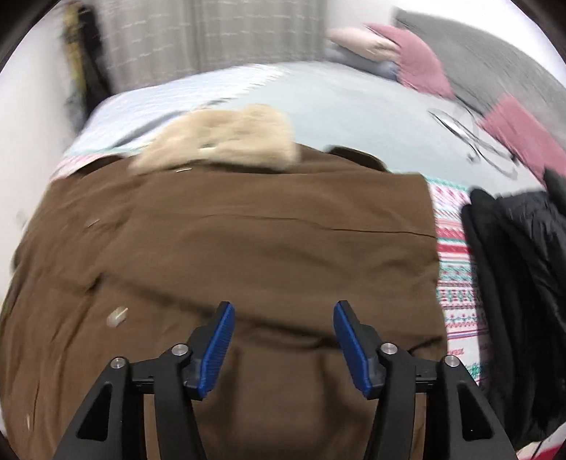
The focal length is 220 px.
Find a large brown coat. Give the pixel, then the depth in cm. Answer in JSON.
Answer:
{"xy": [248, 247], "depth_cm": 18.1}

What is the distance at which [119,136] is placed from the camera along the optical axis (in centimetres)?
40.8

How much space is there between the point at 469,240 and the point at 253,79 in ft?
2.607

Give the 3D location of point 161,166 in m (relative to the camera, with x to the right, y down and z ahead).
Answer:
(-0.163, -0.089, 0.266)

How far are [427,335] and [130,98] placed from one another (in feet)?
3.921

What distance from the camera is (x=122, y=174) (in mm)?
272

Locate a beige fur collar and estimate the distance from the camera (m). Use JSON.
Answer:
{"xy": [226, 138], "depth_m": 0.278}

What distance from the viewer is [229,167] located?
269 millimetres

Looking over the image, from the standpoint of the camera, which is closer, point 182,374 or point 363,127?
point 182,374

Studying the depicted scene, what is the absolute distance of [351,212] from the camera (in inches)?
8.03

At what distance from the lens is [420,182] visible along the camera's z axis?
222 mm

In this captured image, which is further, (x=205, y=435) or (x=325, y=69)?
(x=325, y=69)

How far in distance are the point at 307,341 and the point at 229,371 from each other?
2.30 inches

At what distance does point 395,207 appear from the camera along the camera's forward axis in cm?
20.2

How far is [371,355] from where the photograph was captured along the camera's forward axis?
2.71 inches

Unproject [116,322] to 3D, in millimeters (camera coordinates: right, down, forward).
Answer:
(-144, 75, 143)

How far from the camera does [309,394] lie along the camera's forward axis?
0.118 meters

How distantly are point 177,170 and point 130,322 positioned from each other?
19.1cm

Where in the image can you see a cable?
[474,138]

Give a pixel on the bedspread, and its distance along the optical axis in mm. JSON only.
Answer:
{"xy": [455, 284], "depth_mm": 182}

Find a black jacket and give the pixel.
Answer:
(521, 284)

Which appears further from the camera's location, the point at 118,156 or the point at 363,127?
the point at 363,127
